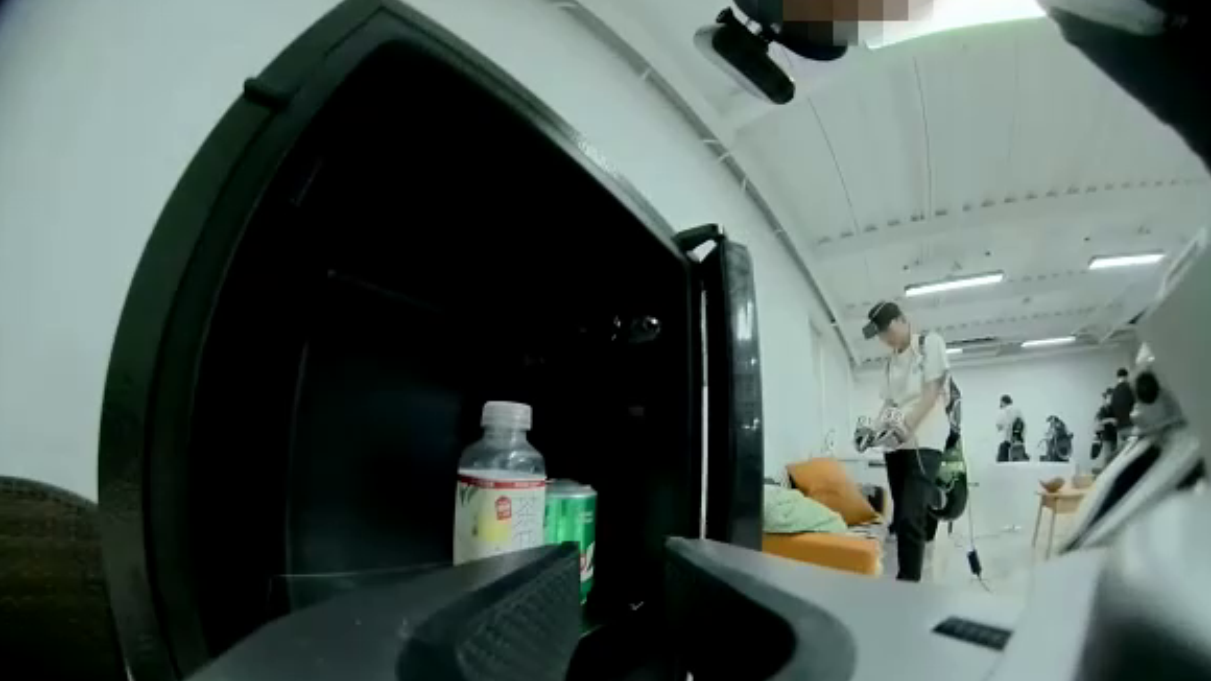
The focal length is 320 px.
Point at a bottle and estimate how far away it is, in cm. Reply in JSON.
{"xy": [502, 475], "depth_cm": 23.2}
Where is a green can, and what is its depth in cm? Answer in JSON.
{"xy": [573, 504], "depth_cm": 28.0}
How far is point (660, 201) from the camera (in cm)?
132.0
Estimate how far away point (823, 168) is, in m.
1.925
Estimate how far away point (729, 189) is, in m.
1.959
